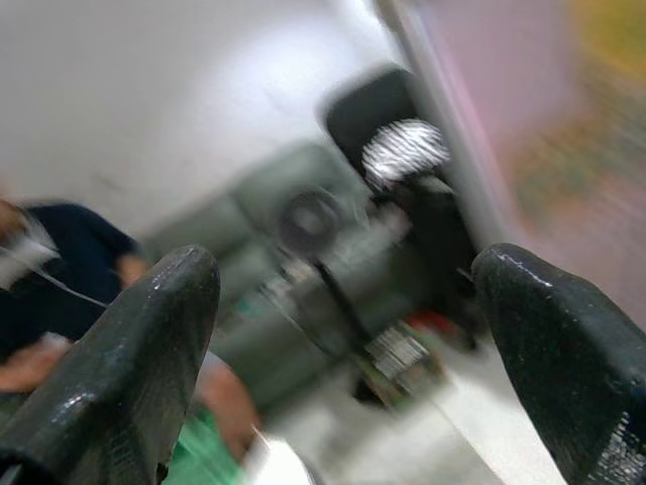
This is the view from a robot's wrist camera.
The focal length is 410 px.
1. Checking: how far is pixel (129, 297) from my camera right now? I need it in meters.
I'd say 0.074 meters.
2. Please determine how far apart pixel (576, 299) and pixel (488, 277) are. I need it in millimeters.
Estimated: 26 millimeters.
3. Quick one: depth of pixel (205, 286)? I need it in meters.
Close to 0.091 meters.
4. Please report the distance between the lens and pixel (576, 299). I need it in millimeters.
70 millimeters.
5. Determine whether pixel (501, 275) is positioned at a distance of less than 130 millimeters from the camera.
Yes
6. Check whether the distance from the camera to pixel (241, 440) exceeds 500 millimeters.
Yes
